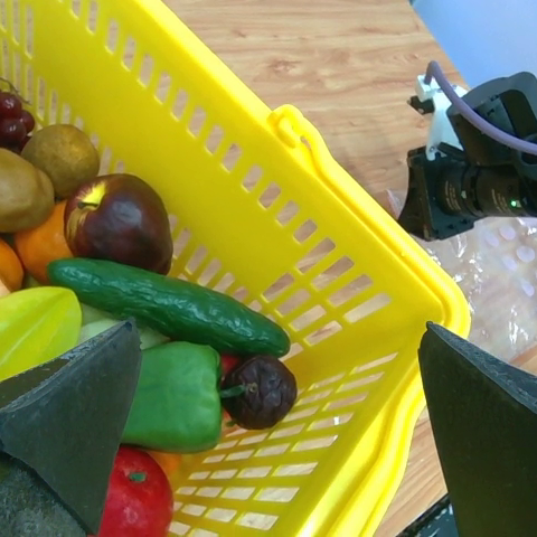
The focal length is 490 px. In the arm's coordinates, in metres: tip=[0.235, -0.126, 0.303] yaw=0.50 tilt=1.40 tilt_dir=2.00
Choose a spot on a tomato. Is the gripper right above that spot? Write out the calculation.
Tomato: at (138, 506)
Going straight down, the gripper lands at: (185, 422)
Offset right in the picture ≈ -0.018 m
Offset up in the picture ≈ -0.044 m
Picture right, in the arm's axes = (cos(yaw), sin(yaw)) = (cos(0.50), sin(0.50)) = (0.878, 0.479)
Picture up, in the arm's axes = (-sin(yaw), cos(yaw)) = (-0.479, 0.878)
Move = offset right · picture right + offset up · picture up = -0.018 · (0.878, 0.479) + (-0.044) · (-0.479, 0.878) = (0.005, -0.047) m
New position = tip + move = (0.235, -0.126) + (0.005, -0.047) = (0.240, -0.173) m
Distance to move = √(0.005² + (-0.047)²) = 0.047 m
Lined up (within 0.02 m)? 0.047 ≥ 0.02, so no
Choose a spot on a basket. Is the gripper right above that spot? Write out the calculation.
Basket: at (290, 241)
Going straight down, the gripper lands at: (185, 422)
Offset right in the picture ≈ 0.048 m
Offset up in the picture ≈ 0.107 m
Picture right, in the arm's axes = (cos(yaw), sin(yaw)) = (cos(0.50), sin(0.50)) = (0.878, 0.479)
Picture up, in the arm's axes = (-sin(yaw), cos(yaw)) = (-0.479, 0.878)
Move = offset right · picture right + offset up · picture up = 0.048 · (0.878, 0.479) + 0.107 · (-0.479, 0.878) = (-0.009, 0.117) m
New position = tip + move = (0.235, -0.126) + (-0.009, 0.117) = (0.226, -0.009) m
Distance to move = √((-0.009)² + 0.117²) = 0.117 m
Lined up (within 0.02 m)? 0.117 ≥ 0.02, so no
